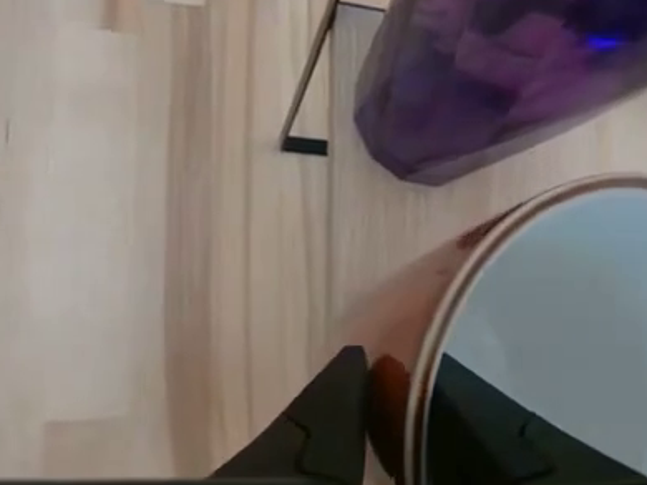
remaining end effector advance to the orange mug located at (631, 371)? Report lengths in centimetres. Tell me briefly.

1.7 cm in the pointing direction.

sideways offset the orange mug located at (631, 371) vs gripper
Report lengths in centimetres. Reply in plain English.

5.7 cm right to line up with the orange mug located at (631, 371).

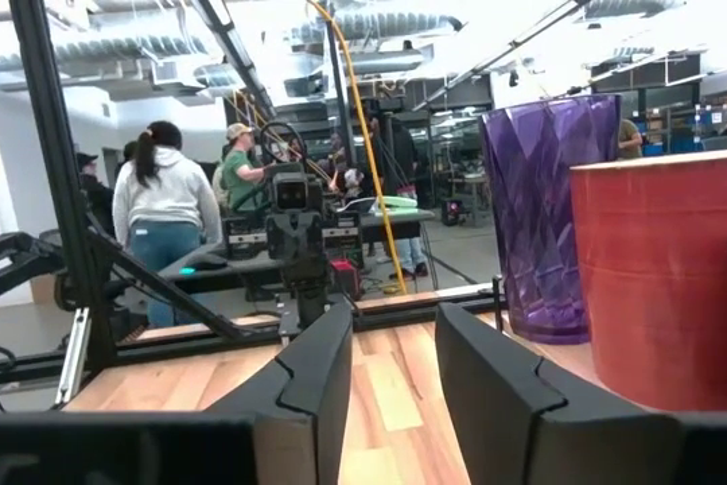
remaining end effector advance to the tumbler? Report lengths in centimetres. Tell me briefly.

18.0 cm in the pointing direction.

sideways offset the orange mug vs gripper
Report lengths in centimetres. Tell me briefly.

12.9 cm right to line up with the orange mug.

